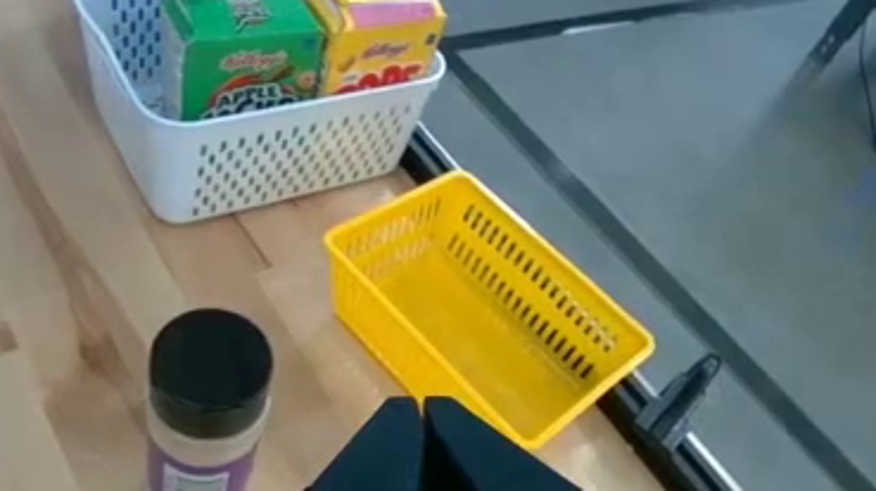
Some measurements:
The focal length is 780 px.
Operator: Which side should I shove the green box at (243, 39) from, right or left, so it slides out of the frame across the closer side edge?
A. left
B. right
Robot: B
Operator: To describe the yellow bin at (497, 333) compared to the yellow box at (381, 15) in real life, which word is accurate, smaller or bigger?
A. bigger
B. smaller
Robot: A
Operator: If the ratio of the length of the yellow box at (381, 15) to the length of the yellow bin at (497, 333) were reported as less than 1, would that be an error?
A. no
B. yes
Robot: A
